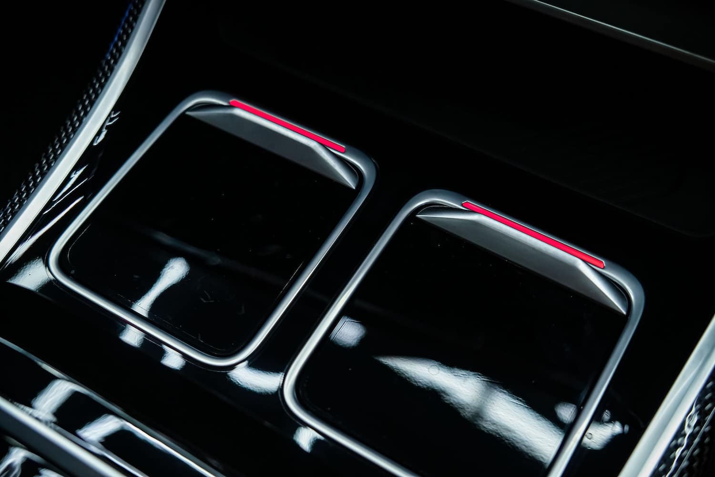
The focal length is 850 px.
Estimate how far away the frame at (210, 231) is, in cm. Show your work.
Endpoints: (283, 119), (135, 328)
Actual size ≈ 9.7 cm
Apparent size = sqrt((283 - 135)^2 + (328 - 119)^2) = 256 px
Distance = focal length * actual size / apparent size = 850 * 9.7 / 256 = 32.2 cm
